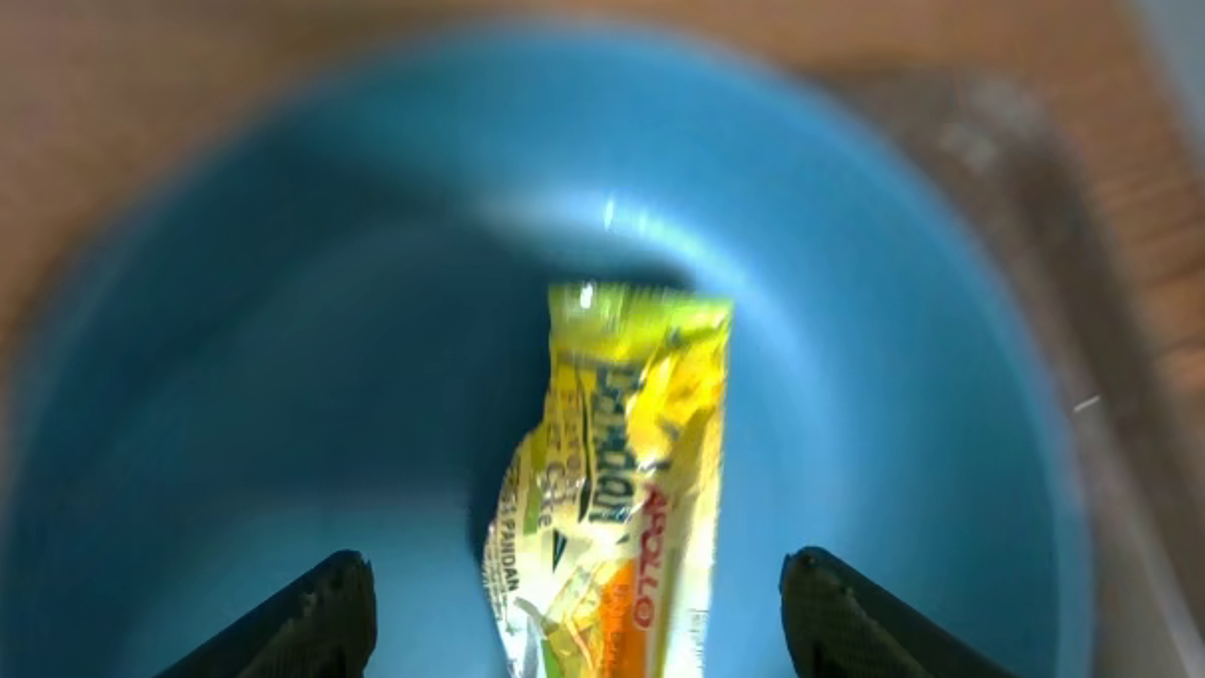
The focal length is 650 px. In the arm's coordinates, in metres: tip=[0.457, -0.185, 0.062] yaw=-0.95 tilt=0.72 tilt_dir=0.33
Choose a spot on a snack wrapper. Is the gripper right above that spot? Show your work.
Snack wrapper: pixel (601, 529)
Going straight down, the gripper lands at: (520, 560)
Offset right in the picture ≈ 0.016 m
Offset up in the picture ≈ 0.007 m
Picture right, in the arm's axes = (cos(yaw), sin(yaw)) = (cos(-0.95), sin(-0.95)) = (0.582, -0.813)
Picture up, in the arm's axes = (-sin(yaw), cos(yaw)) = (0.813, 0.582)
Move = offset right · picture right + offset up · picture up = 0.016 · (0.582, -0.813) + 0.007 · (0.813, 0.582) = (0.015, -0.009) m
New position = tip + move = (0.457, -0.185) + (0.015, -0.009) = (0.472, -0.194) m
Length of the move = √(0.015² + (-0.009)²) = 0.017 m
Lined up (within 0.02 m)? 0.017 < 0.02, so yes
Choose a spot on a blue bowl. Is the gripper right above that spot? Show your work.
Blue bowl: pixel (279, 382)
Going straight down, the gripper lands at: (520, 560)
Offset right in the picture ≈ -0.053 m
Offset up in the picture ≈ 0.038 m
Picture right, in the arm's axes = (cos(yaw), sin(yaw)) = (cos(-0.95), sin(-0.95)) = (0.582, -0.813)
Picture up, in the arm's axes = (-sin(yaw), cos(yaw)) = (0.813, 0.582)
Move = offset right · picture right + offset up · picture up = -0.053 · (0.582, -0.813) + 0.038 · (0.813, 0.582) = (0.000, 0.065) m
New position = tip + move = (0.457, -0.185) + (0.000, 0.065) = (0.457, -0.120) m
Length of the move = √(0.000² + 0.065²) = 0.065 m
Lined up (within 0.02 m)? 0.065 ≥ 0.02, so no
